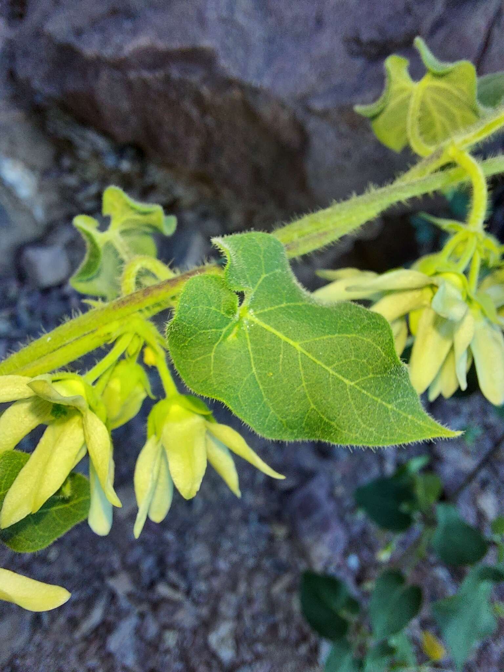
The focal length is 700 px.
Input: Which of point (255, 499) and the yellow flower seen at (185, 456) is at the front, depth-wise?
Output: yellow flower seen at (185, 456)
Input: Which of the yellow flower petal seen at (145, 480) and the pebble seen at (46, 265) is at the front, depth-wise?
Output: yellow flower petal
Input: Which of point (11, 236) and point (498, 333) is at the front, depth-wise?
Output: point (498, 333)
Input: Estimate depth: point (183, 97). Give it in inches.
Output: 7
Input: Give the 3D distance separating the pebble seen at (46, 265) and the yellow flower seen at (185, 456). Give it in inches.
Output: 5
